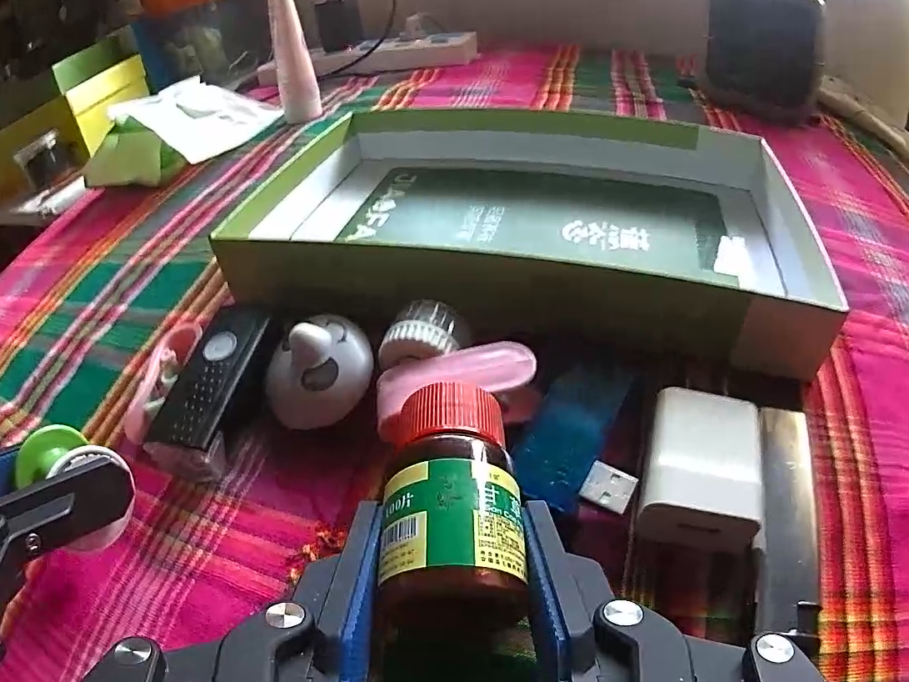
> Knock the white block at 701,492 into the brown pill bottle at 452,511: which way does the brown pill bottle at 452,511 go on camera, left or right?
Left.
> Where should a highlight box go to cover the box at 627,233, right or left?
Right.
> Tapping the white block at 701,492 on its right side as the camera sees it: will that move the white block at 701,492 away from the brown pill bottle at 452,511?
No.
